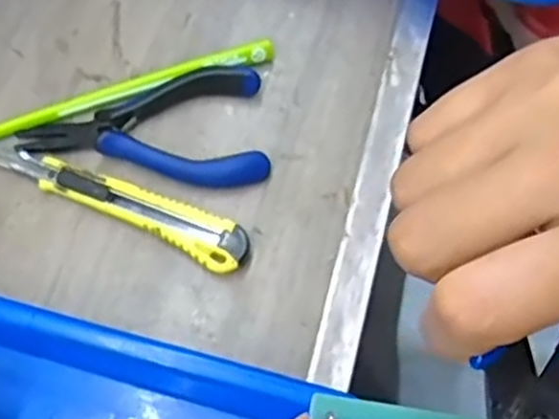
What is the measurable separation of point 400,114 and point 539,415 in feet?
0.81

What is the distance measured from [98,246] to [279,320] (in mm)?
96

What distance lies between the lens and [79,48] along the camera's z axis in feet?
1.30

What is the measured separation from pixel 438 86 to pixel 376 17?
28.0cm

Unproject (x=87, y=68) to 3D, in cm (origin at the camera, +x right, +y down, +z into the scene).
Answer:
(-10.4, -7.7, 39.3)

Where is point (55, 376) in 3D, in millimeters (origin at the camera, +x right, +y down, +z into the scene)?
(-101, 76, 328)

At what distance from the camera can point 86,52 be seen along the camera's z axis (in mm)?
396

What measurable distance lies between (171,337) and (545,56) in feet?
0.74

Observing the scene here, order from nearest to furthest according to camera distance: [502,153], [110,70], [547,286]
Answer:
1. [547,286]
2. [502,153]
3. [110,70]

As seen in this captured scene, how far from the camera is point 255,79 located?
378mm

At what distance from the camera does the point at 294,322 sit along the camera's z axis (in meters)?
0.34

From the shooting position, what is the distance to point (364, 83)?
389 mm

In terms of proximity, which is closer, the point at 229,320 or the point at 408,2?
the point at 229,320

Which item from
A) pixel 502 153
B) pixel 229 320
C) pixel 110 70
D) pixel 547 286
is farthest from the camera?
pixel 110 70

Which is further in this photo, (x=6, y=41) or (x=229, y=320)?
(x=6, y=41)

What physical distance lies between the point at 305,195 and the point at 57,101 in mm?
138

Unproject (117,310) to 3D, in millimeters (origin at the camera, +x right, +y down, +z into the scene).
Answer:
(-77, 48, 346)

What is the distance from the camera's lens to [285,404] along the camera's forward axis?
30.4 cm

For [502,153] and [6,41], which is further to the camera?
[6,41]

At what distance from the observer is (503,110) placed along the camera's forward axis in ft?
0.56

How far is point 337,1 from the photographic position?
1.372 feet

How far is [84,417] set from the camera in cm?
32.4

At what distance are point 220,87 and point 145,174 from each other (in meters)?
0.06
